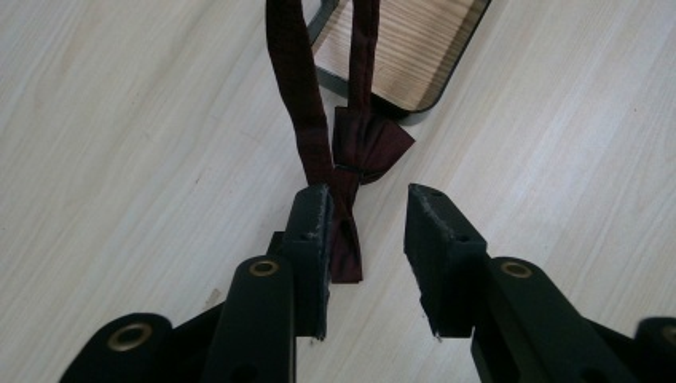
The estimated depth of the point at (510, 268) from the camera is 7.1 cm.
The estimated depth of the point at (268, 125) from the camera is 25.0 cm.
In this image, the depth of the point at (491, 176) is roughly 23.9 cm.
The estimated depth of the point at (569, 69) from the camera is 24.5 cm.
